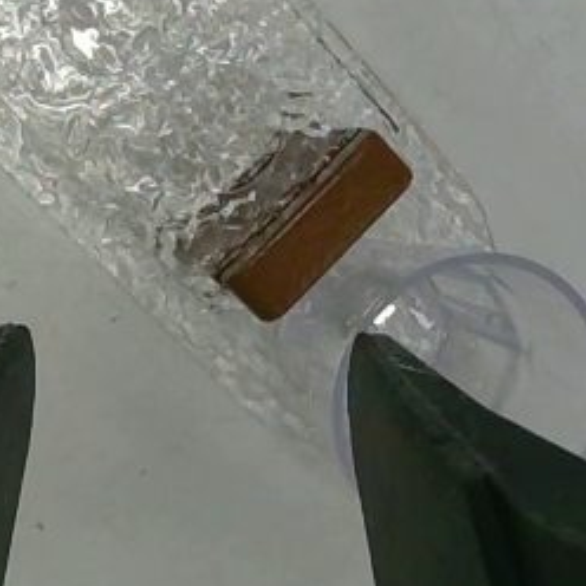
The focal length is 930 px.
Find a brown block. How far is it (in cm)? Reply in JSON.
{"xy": [355, 180], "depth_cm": 25.3}
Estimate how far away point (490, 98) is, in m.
0.347
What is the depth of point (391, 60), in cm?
33.8
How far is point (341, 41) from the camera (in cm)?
33.2
